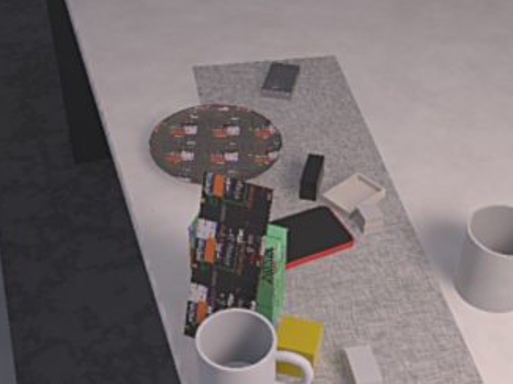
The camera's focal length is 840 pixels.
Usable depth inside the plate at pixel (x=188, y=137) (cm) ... 1 cm
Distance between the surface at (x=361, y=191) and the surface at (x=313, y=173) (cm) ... 7 cm
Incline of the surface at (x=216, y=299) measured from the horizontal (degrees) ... 68 deg
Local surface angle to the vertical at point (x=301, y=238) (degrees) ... 90 deg
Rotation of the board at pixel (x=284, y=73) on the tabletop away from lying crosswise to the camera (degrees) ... 77 deg
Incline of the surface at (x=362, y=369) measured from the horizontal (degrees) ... 1 deg
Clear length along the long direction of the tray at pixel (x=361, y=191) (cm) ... 6 cm
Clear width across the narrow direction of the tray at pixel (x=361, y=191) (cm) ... 4 cm
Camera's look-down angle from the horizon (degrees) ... 40 deg
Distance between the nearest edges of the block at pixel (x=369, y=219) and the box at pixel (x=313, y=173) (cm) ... 6 cm
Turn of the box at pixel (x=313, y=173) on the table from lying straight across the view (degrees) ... 77 deg
